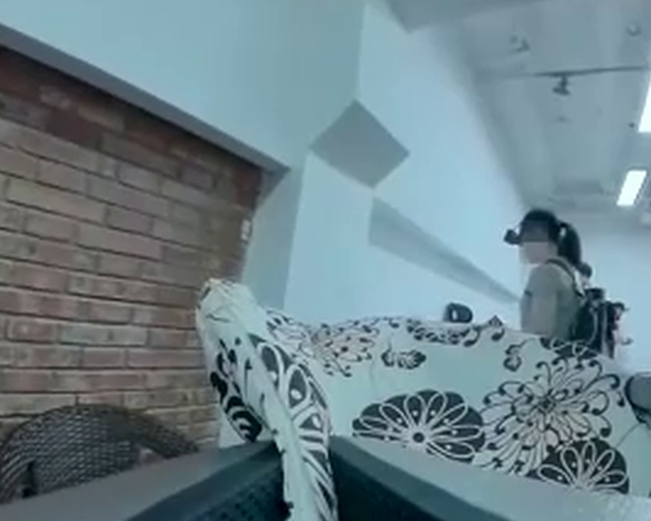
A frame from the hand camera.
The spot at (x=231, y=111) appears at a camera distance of 72.7 cm.
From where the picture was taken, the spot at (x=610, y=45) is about 176.0 cm away.
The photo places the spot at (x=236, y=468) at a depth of 8.5 cm.
